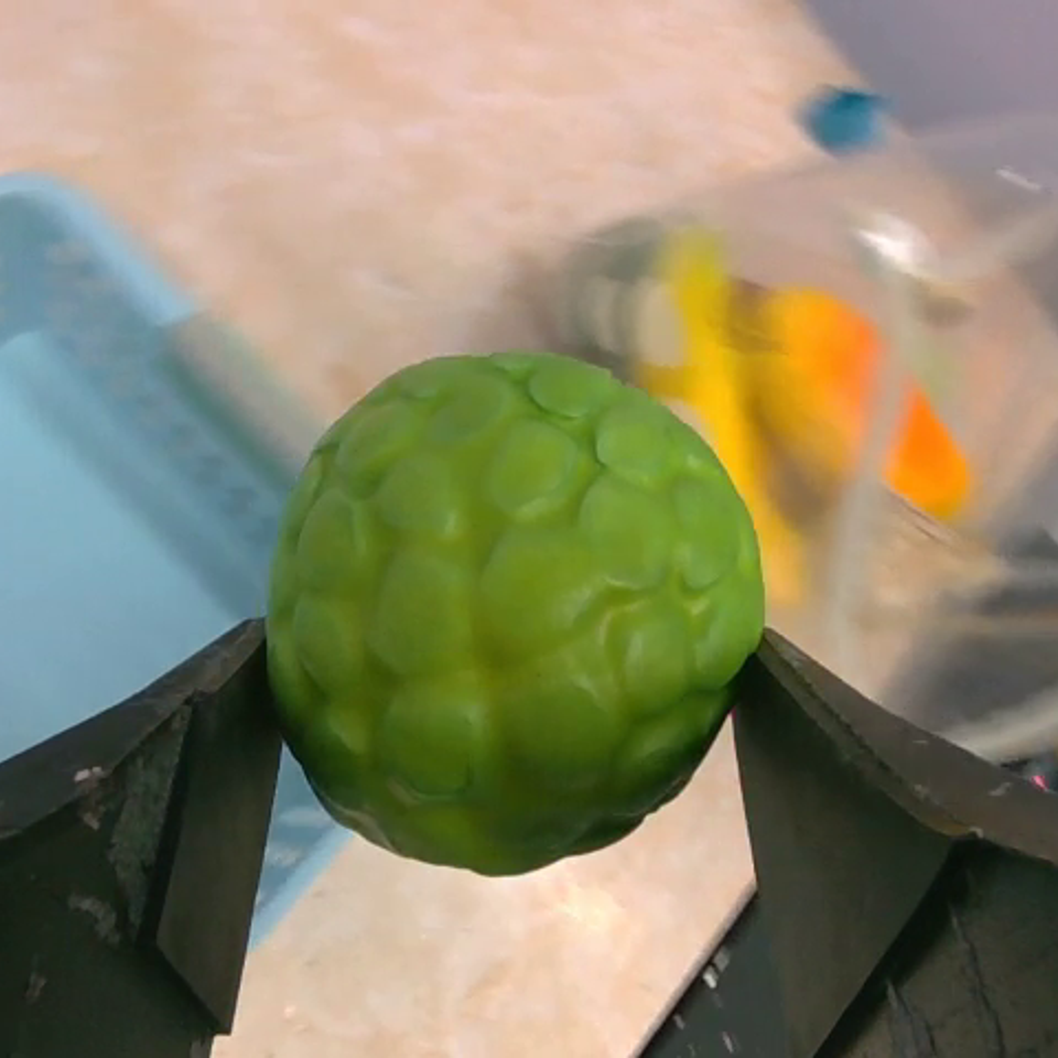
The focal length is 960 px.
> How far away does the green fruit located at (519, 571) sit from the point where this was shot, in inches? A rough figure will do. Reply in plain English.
The camera is separated from the green fruit located at (519, 571) by 4 in.
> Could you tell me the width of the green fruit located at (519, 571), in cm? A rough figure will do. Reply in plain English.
To fit around the green fruit located at (519, 571), the fingers should spread 6 cm.
